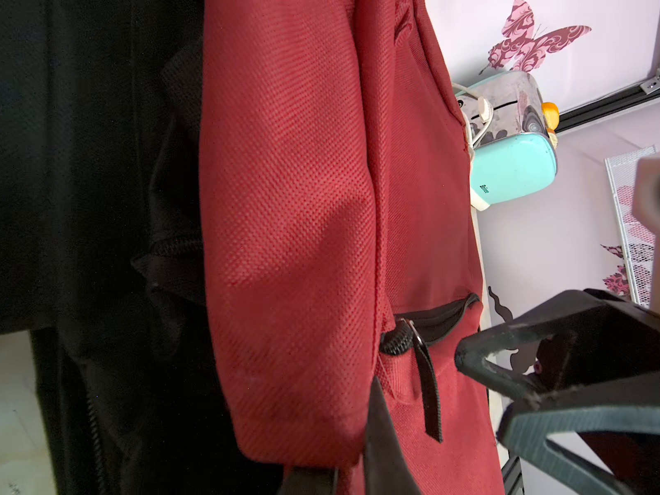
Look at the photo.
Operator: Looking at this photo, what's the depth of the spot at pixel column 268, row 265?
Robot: I'd estimate 0.070 m.
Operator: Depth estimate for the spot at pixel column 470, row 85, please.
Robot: It's roughly 0.612 m from the lens.
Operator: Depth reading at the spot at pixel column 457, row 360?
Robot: The spot at pixel column 457, row 360 sits about 0.135 m away.
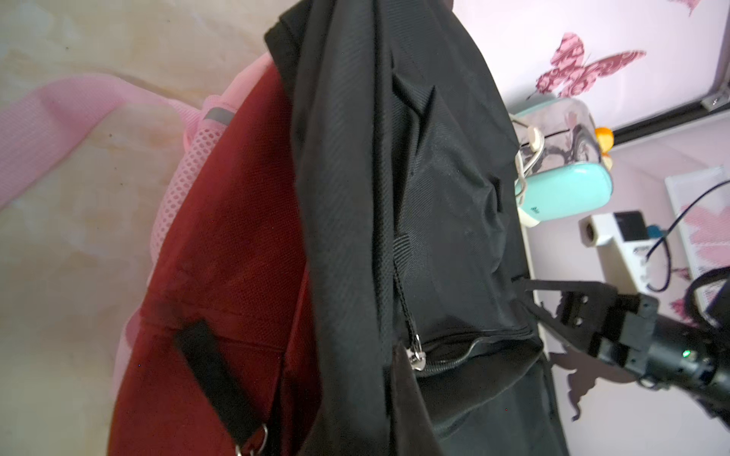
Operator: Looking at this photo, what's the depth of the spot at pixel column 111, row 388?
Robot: I'd estimate 0.126 m.
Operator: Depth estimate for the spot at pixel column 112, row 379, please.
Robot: It's roughly 0.127 m from the lens.
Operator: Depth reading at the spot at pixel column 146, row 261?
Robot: The spot at pixel column 146, row 261 sits about 0.145 m away.
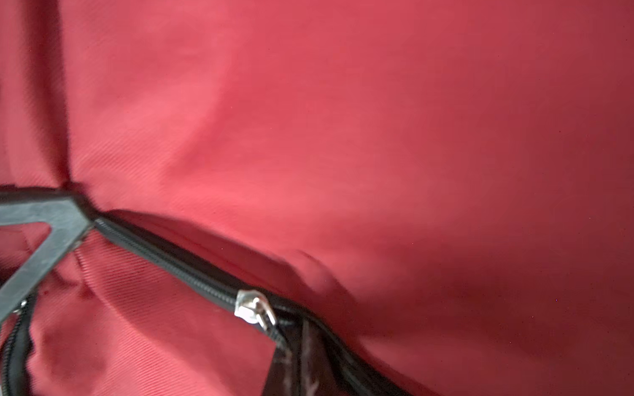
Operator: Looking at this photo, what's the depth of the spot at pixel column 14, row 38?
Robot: I'd estimate 0.091 m.
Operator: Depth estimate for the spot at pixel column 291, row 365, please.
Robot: It's roughly 0.080 m from the lens.
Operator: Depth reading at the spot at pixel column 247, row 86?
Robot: The spot at pixel column 247, row 86 sits about 0.085 m away.
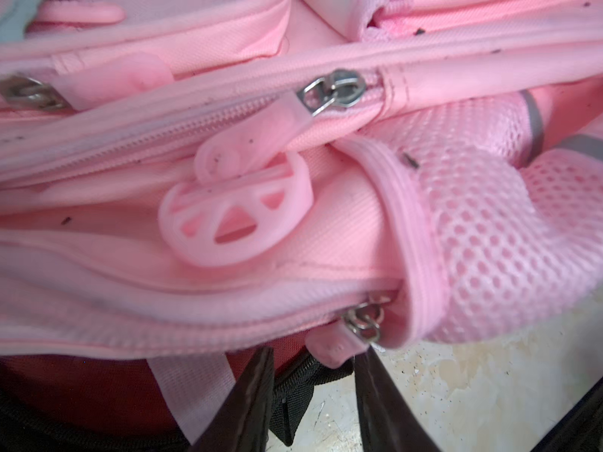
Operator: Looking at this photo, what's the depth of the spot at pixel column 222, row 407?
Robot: I'd estimate 0.066 m.
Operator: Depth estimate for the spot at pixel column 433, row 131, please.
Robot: It's roughly 0.071 m from the lens.
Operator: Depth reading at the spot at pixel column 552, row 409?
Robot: The spot at pixel column 552, row 409 sits about 0.275 m away.
